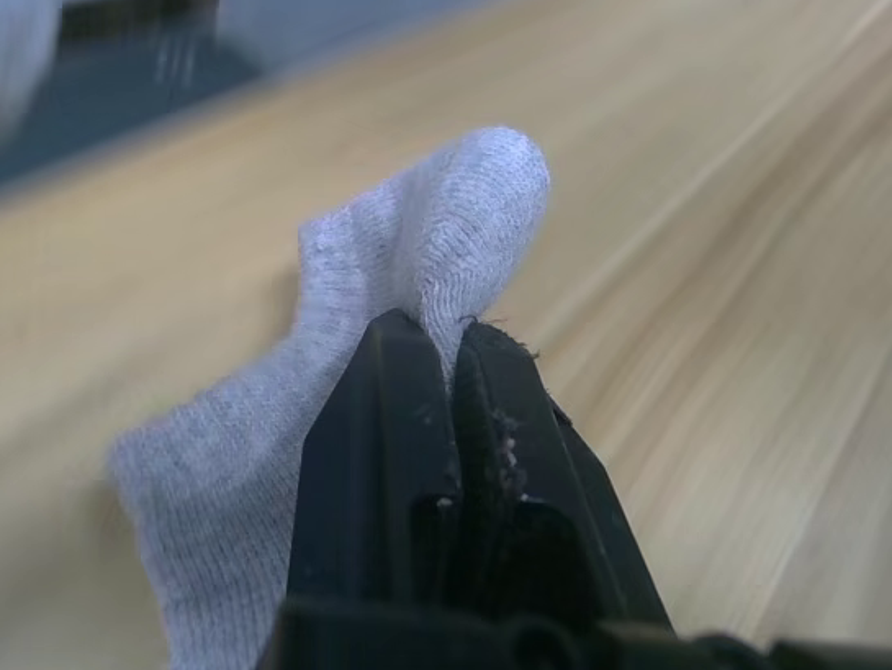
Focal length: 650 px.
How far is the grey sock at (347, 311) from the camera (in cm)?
9.8
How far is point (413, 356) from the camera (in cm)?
7.8
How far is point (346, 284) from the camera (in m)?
0.119
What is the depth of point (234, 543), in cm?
8.7
